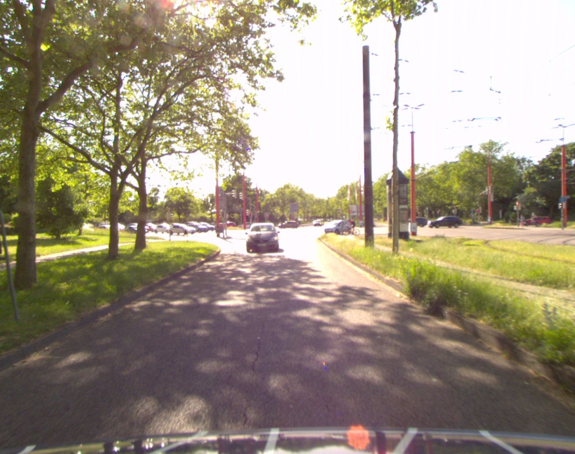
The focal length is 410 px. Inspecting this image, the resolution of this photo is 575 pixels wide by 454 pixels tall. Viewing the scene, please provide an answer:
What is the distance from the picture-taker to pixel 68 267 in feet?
48.3

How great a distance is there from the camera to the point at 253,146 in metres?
21.9

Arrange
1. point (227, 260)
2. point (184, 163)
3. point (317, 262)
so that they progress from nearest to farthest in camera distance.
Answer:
point (317, 262) → point (227, 260) → point (184, 163)

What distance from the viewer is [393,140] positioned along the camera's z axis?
40.1 ft

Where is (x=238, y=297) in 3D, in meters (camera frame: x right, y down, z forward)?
(-1.14, 1.62, 9.41)

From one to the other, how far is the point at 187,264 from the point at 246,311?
7.25 metres

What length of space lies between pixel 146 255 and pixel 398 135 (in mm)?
13742

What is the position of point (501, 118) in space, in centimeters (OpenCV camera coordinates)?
(800, -408, 1552)

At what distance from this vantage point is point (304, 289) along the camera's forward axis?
33.5ft

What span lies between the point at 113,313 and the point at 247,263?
31.3 feet

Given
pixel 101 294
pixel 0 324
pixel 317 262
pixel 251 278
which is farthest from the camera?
pixel 317 262

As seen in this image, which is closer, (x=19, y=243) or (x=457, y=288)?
(x=457, y=288)

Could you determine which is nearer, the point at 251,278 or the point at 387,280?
the point at 387,280

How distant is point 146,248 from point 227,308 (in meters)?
18.9

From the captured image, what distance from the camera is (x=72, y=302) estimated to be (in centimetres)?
784

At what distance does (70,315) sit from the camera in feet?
22.7

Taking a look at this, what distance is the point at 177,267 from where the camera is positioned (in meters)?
13.6

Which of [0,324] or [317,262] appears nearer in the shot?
[0,324]

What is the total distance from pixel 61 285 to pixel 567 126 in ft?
191

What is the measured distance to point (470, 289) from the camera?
7.27 metres

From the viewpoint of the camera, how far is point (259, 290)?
1021 cm

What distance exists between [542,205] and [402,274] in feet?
255

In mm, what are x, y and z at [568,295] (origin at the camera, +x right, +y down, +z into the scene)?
(5401, 1327, 8010)
